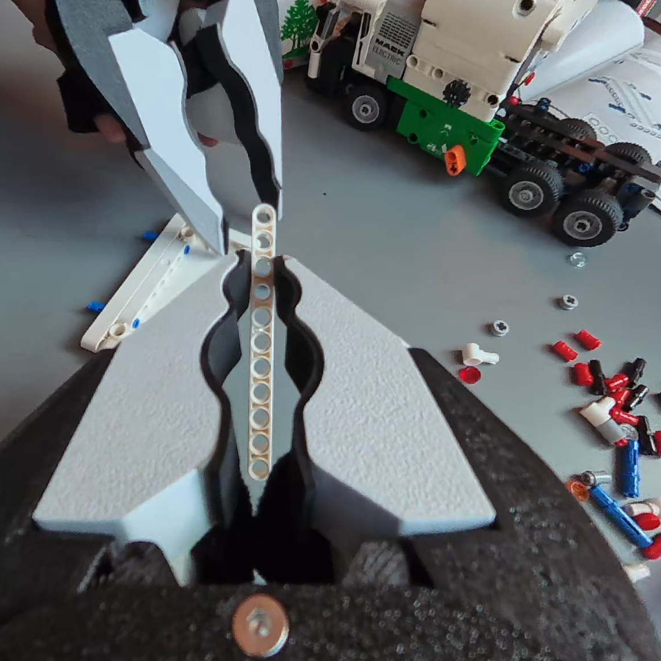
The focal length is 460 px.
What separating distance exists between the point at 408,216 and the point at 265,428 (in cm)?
16.9

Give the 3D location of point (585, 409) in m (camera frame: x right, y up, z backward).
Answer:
(0.106, -0.033, -0.219)

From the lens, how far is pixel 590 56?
0.37m

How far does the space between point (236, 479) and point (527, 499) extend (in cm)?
11.9

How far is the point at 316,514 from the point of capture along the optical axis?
0.246 feet

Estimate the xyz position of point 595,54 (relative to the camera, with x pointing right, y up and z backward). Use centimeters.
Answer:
(19.8, 21.5, -37.7)

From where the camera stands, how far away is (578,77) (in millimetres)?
363

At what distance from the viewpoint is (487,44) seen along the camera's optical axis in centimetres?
22.9

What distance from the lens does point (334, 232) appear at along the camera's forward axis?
0.829 ft

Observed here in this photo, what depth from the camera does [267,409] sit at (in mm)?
145

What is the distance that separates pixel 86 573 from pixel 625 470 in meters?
0.21

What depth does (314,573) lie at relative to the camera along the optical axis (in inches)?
6.59

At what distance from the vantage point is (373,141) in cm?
30.0

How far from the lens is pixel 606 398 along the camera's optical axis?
0.736 ft

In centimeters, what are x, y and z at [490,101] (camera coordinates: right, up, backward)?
(8.0, 12.0, -24.8)
